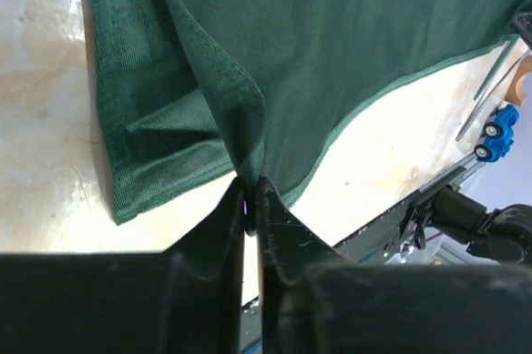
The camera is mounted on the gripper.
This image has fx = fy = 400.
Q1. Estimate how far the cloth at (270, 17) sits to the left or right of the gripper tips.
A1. right 8 mm

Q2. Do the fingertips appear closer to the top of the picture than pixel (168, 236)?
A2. yes

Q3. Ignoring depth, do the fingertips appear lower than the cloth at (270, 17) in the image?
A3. yes

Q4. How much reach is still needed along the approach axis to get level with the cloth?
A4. 62 mm

